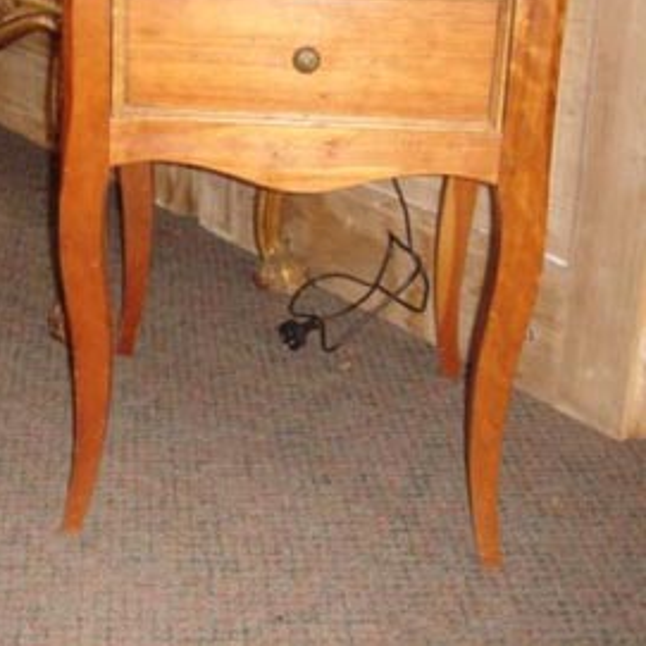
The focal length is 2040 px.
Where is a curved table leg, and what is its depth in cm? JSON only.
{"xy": [499, 351], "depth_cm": 196.8}
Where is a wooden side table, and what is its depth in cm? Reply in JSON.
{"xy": [313, 94], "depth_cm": 189.8}
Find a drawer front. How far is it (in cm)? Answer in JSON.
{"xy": [313, 51], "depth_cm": 188.4}
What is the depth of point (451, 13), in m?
1.846
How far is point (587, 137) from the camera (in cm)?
220.5
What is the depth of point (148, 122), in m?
1.931
